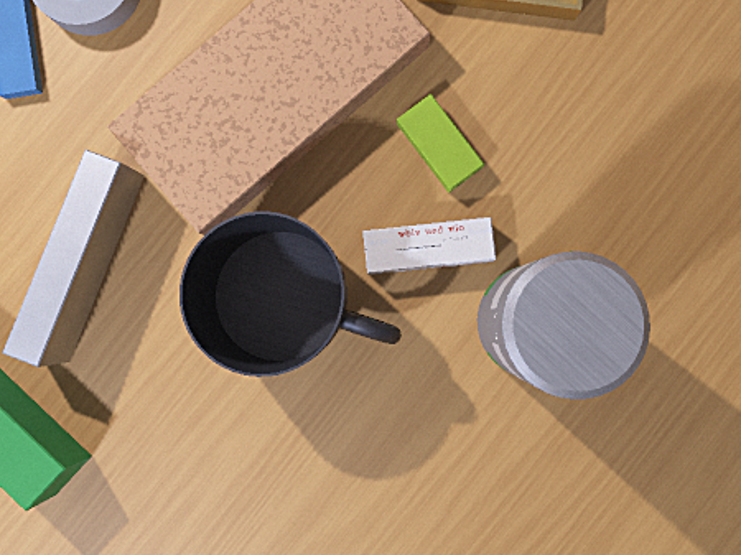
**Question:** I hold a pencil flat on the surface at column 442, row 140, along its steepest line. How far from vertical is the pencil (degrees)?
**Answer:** 90

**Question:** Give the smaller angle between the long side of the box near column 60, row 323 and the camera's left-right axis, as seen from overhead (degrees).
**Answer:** 69

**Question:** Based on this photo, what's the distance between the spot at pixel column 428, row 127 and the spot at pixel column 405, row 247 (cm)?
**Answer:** 7.2

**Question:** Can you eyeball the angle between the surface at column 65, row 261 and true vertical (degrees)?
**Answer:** 90

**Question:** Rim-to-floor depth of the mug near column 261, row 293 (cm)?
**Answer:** 6.6

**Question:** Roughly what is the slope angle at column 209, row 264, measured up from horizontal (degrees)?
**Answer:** 87

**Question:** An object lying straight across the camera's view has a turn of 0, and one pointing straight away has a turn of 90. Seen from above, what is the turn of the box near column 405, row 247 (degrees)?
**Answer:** 6

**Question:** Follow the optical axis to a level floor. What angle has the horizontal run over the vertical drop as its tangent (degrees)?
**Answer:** 3

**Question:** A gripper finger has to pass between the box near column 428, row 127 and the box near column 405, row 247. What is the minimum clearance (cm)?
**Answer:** 1.9

